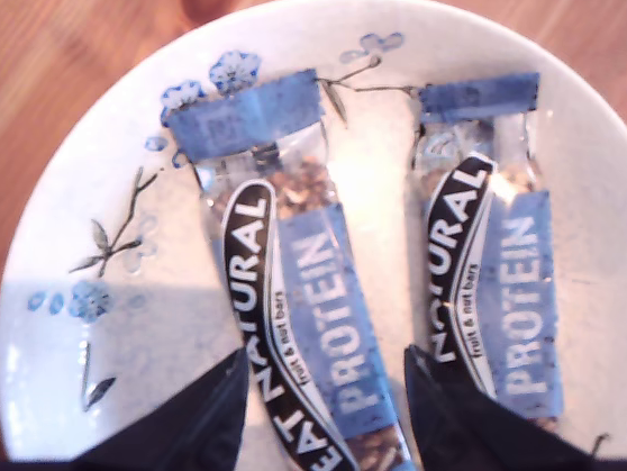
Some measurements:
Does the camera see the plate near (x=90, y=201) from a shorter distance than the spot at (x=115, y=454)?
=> No
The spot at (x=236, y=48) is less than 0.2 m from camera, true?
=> Yes
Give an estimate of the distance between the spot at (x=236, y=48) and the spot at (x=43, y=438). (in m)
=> About 0.119 m
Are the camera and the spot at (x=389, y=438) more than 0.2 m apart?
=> No
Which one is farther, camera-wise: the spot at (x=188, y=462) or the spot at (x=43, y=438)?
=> The spot at (x=43, y=438)
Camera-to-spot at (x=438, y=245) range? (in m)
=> About 0.151 m
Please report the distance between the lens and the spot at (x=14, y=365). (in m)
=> About 0.133 m
